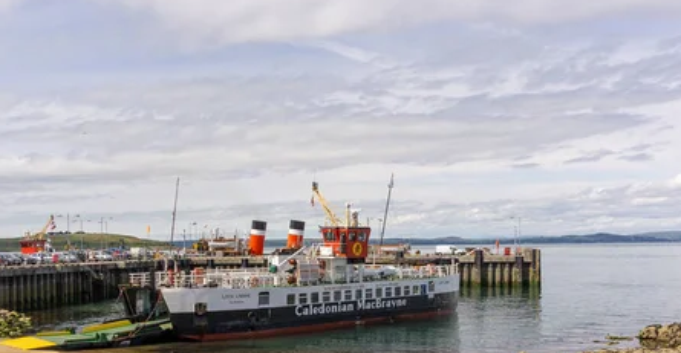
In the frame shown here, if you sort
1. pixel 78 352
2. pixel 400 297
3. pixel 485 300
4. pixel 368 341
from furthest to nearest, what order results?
pixel 485 300 > pixel 400 297 > pixel 368 341 > pixel 78 352

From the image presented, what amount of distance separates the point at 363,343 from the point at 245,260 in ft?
113

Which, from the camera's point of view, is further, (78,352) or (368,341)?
(368,341)

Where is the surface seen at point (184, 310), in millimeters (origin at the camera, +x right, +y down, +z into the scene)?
(-8609, 7451, 44007)

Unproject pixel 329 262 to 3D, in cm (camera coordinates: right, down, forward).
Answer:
(-70, 576, 5280)

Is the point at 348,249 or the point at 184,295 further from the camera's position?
the point at 348,249

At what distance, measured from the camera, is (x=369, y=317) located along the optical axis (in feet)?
176

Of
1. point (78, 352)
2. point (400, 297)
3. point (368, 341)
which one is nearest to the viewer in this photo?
point (78, 352)

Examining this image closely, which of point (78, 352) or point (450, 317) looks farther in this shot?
point (450, 317)

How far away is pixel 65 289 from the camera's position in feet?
235

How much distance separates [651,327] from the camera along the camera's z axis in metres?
46.1

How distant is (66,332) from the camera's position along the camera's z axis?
4318 centimetres

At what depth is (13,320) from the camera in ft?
167

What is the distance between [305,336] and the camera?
48.3 metres

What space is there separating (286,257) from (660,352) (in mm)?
26154

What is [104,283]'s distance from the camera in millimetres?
78301

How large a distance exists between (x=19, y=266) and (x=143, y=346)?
29813 millimetres

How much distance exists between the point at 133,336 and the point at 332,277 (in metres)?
14.8

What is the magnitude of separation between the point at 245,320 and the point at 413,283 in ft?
50.7

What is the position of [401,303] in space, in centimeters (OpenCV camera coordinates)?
(438, 907, 5592)

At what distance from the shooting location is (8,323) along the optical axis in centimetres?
4926

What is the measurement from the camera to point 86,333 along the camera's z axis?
41.9 meters

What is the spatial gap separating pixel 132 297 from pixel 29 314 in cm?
1769
